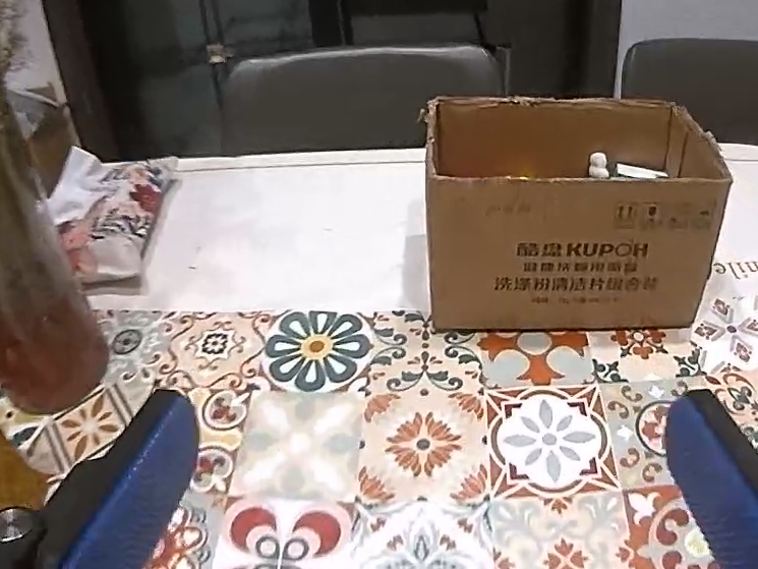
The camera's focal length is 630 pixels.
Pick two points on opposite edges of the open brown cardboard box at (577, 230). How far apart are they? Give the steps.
Physical span ≈ 21.0 cm
Opposite edges: (577, 99), (577, 330)
Span in pixels = 330 − 99 = 231 px
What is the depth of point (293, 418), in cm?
46.3
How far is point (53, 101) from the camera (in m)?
1.596
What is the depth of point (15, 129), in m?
0.392
